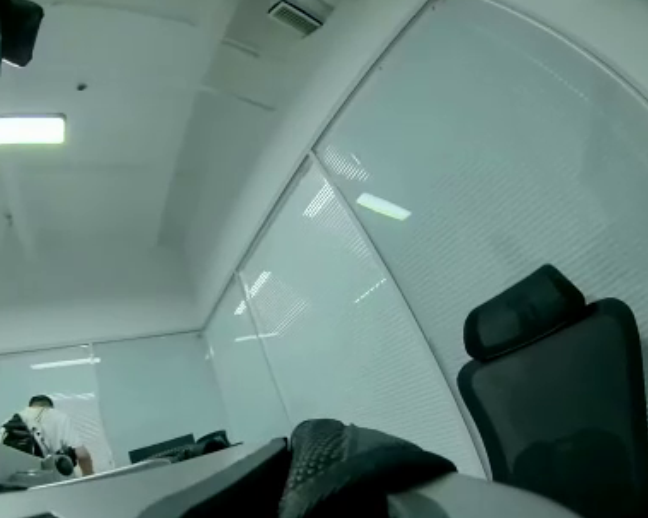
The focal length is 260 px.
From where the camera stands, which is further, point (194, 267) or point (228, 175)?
point (194, 267)

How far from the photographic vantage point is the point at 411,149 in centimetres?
107.6

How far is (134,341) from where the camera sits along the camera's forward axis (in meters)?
2.171

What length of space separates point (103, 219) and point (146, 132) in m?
1.184

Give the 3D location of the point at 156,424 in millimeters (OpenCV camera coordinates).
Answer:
(-1579, 1514, 1796)

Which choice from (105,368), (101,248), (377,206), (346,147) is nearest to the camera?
(377,206)

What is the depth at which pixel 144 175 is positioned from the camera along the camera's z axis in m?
2.322

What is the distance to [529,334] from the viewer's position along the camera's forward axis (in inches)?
23.16

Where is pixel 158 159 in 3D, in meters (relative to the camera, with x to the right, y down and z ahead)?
(-1.620, -1.064, 2.287)

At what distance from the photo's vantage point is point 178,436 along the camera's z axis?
183.3 cm

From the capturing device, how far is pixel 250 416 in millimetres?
1847

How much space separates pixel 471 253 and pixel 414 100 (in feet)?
2.316

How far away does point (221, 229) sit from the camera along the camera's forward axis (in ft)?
7.622

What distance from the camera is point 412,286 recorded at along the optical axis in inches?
40.52

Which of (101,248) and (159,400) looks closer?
(159,400)

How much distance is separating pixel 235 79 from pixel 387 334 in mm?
2286

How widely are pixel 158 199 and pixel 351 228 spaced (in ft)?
8.055
